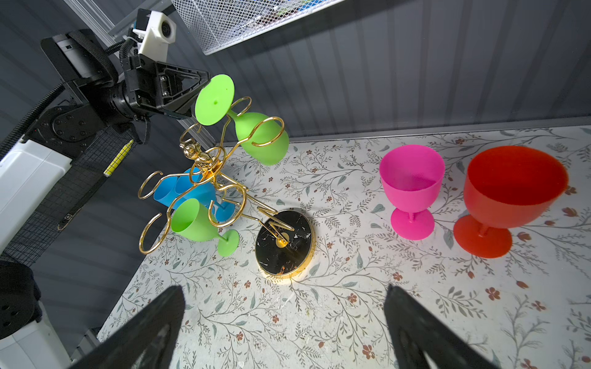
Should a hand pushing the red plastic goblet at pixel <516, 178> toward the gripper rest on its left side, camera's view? No.
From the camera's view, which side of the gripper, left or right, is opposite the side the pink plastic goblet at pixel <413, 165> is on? Left.
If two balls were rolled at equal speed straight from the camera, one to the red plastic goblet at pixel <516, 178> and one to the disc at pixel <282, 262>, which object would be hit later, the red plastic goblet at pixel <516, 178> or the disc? The disc.
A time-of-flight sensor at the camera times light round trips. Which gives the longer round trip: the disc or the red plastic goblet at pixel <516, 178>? The disc.
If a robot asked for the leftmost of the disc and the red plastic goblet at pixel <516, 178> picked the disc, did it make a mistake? No.
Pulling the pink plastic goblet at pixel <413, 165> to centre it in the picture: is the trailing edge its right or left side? Right.
